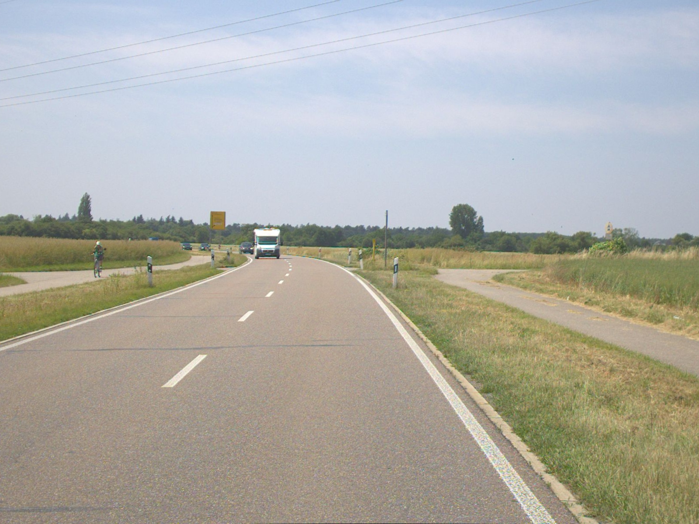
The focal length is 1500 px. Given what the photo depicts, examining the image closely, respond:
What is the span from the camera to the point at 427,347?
67.0 feet

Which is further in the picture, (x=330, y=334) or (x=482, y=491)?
(x=330, y=334)

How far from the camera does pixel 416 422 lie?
1218cm

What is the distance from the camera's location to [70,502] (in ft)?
28.4

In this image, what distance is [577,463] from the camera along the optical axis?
983 cm

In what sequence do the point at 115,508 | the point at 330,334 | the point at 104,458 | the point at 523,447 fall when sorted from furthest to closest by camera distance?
the point at 330,334 → the point at 523,447 → the point at 104,458 → the point at 115,508

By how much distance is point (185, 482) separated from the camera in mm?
9294

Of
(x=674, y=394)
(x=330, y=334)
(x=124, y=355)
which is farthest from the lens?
(x=330, y=334)

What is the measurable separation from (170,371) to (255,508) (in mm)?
8465

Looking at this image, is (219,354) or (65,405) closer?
(65,405)

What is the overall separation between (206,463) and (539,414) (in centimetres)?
347

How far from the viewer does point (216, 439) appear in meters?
11.3

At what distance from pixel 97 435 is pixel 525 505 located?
163 inches

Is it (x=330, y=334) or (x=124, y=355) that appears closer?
(x=124, y=355)

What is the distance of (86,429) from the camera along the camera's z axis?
38.6ft

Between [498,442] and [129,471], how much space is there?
289cm

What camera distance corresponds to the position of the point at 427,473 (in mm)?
9664

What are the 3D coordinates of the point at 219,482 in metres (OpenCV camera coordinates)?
(-0.81, 1.35, 9.27)

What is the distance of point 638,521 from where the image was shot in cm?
781

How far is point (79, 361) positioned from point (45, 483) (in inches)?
356

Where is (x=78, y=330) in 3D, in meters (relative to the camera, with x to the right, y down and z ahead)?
(-4.38, 1.10, 24.19)

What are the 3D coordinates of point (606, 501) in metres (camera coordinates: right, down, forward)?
(1.47, 1.36, 8.57)

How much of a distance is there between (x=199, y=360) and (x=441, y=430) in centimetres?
698
